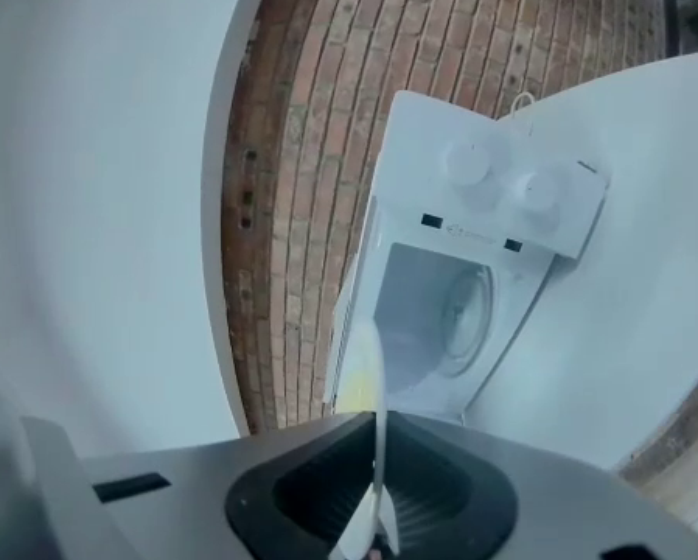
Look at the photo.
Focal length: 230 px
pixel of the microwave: 454,302
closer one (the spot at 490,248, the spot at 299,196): the spot at 490,248
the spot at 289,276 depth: 29.5 inches
